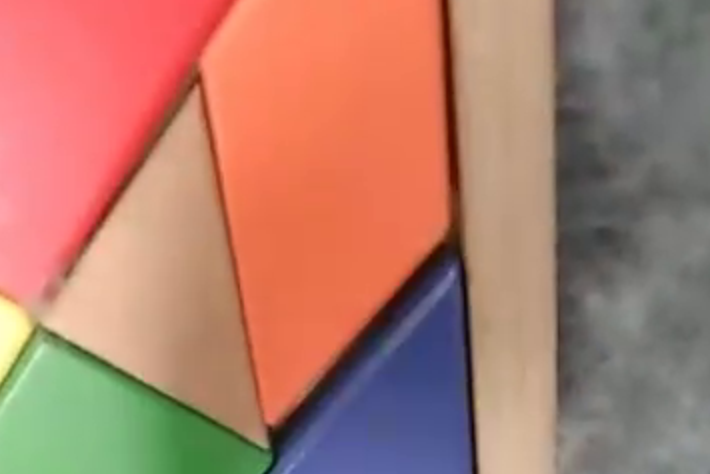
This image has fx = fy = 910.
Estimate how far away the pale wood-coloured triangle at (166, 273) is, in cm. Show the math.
Actual span ≈ 2.1 cm
Endpoints: (58, 294), (231, 262)
Apparent span = √((231 - 58)² + (294 - 262)²) = 176 px
Distance from the camera = focal length · actual span / apparent span = 910 · 2.1 / 176 = 10.9 cm
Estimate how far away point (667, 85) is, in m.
0.104
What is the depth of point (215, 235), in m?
0.104
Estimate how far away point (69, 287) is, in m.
0.108
